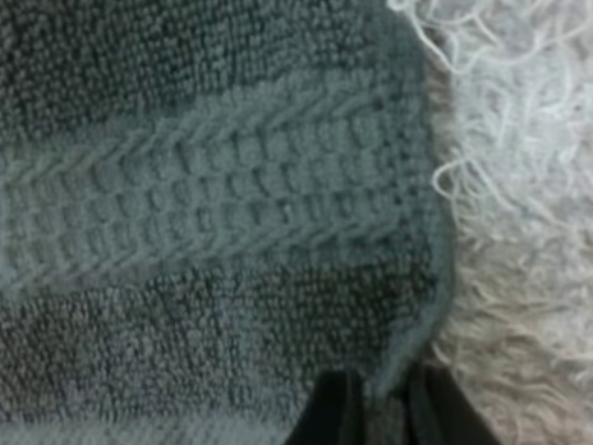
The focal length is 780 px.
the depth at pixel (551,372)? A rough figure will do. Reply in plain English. Estimated at 11 centimeters.
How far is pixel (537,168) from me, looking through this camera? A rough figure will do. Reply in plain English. Roughly 10 centimeters.
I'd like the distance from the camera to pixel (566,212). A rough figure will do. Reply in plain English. I'd say 10 centimeters.
